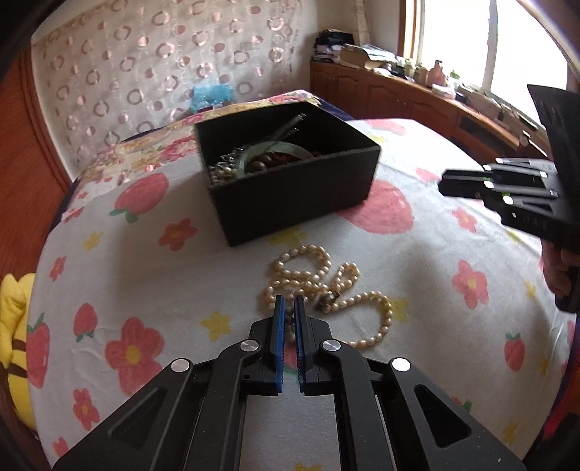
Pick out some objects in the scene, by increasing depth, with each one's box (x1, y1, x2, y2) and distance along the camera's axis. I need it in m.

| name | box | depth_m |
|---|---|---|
| pearl necklace | [264, 245, 393, 349] | 0.137 |
| black box | [197, 102, 381, 246] | 0.140 |
| pale green bangle | [236, 141, 314, 175] | 0.174 |
| wooden cabinet | [311, 62, 518, 163] | 1.341 |
| blue plastic bag | [190, 84, 234, 113] | 1.479 |

